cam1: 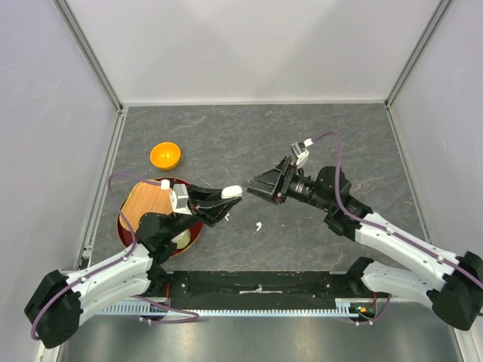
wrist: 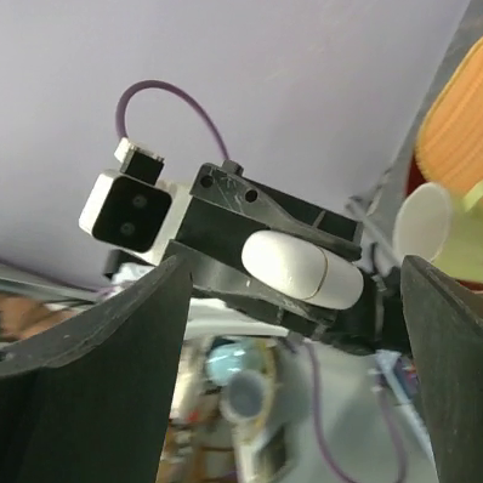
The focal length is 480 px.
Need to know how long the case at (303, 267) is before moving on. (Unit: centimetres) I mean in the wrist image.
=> 5.4
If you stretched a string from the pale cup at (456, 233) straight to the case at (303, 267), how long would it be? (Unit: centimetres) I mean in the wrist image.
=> 25.8
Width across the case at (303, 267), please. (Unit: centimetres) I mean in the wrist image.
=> 2.2
